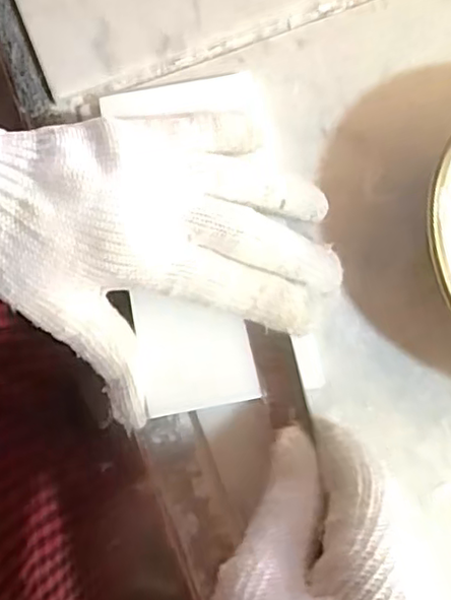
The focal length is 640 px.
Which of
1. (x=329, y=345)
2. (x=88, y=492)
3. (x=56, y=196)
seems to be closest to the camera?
(x=56, y=196)

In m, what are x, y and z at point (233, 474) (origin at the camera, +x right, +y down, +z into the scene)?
(0.001, 0.070, 0.290)

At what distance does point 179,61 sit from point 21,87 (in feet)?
0.28

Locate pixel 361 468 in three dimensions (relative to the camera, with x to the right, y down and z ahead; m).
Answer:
(0.046, 0.055, 0.245)

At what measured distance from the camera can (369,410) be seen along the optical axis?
0.965ft

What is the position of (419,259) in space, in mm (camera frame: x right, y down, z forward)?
(87, -21, 306)

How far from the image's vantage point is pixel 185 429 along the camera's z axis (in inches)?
11.69

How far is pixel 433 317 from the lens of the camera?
305 millimetres

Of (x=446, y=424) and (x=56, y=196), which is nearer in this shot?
(x=56, y=196)

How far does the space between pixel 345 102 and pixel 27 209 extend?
16.6 centimetres

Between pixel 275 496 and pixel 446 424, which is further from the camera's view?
pixel 446 424

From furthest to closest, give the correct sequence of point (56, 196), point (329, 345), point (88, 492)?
1. point (88, 492)
2. point (329, 345)
3. point (56, 196)

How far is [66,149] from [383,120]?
15.6 cm

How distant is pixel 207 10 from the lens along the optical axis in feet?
1.04

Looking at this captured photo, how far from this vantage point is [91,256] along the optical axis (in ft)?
0.81

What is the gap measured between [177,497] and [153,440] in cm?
2.5

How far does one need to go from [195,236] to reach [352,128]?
105mm

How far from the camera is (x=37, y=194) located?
0.24 m

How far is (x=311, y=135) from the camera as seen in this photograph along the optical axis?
309mm

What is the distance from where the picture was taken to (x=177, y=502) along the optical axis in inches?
11.74

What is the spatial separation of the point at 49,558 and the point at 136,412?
22.8cm

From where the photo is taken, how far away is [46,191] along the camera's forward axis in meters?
0.25
